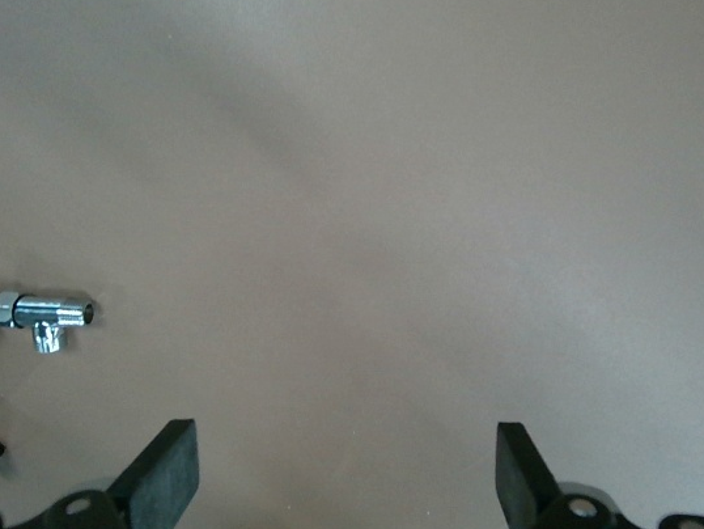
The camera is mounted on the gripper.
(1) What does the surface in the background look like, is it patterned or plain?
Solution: Plain, with soft blurry shading
(2) What's the range from the camera to the chrome fitting seen at column 43, row 316?
Solution: Estimated at 350 millimeters.
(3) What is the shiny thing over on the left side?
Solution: It looks like a chrome metal pipe fitting with a short branch sticking out of its side.
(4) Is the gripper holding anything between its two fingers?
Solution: No, there is nothing between the gripper's fingers.
(5) How far does pixel column 90, row 515 lie from the point of view of this shot?
Solution: Somewhere near 104 millimeters.
(6) Please tell me the depth of pixel column 594, row 97 as seen from the camera.
Solution: Its depth is about 322 millimeters.
